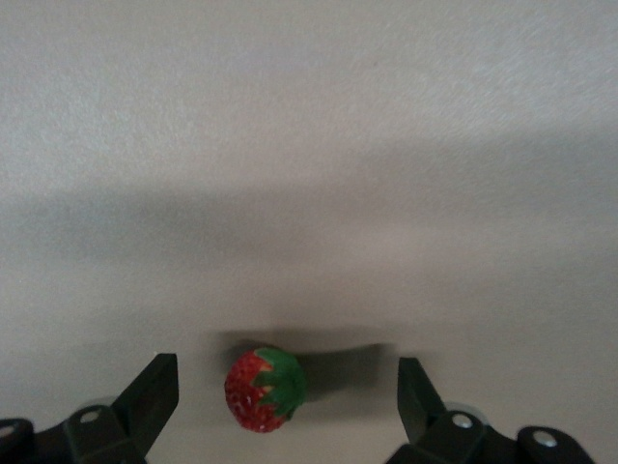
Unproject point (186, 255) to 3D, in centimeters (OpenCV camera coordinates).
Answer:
(-5.2, 0.8, 15.6)

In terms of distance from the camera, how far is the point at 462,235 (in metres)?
0.15

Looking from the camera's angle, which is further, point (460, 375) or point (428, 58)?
point (460, 375)

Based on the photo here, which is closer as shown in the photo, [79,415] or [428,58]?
[79,415]

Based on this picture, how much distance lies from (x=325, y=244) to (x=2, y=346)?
0.16 metres

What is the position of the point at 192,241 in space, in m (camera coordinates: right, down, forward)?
(-0.049, 0.002, 0.154)

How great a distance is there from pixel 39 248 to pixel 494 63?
0.20m

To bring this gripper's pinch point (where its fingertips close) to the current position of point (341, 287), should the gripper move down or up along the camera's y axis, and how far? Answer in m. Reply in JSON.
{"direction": "up", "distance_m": 0.041}

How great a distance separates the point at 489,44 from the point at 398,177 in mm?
55

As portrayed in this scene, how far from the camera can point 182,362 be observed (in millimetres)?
167

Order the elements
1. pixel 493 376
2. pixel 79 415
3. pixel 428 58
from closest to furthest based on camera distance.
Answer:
1. pixel 79 415
2. pixel 428 58
3. pixel 493 376

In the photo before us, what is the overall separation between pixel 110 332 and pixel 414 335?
0.13 metres

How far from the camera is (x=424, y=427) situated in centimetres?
11.5

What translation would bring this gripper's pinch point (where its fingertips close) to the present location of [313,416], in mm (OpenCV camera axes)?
(11, 19, 4)

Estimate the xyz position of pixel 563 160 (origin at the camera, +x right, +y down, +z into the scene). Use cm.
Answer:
(9.3, -2.8, 13.7)

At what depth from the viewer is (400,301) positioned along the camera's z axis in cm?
15.3

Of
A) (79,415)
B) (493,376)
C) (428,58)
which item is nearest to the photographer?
(79,415)

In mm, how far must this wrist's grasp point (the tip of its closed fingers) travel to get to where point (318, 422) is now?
27

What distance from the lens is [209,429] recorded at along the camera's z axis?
174 mm

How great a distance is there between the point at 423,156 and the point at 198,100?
0.287 ft

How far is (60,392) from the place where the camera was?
176 mm

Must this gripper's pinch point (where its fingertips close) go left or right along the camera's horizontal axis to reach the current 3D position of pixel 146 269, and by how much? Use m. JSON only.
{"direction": "left", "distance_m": 0.060}

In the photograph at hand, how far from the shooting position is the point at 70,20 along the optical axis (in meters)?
0.14

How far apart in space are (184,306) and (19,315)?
0.256 feet

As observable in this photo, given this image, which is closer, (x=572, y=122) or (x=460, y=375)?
(x=572, y=122)

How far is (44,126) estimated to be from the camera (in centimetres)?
14.8

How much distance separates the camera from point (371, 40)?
0.434 feet
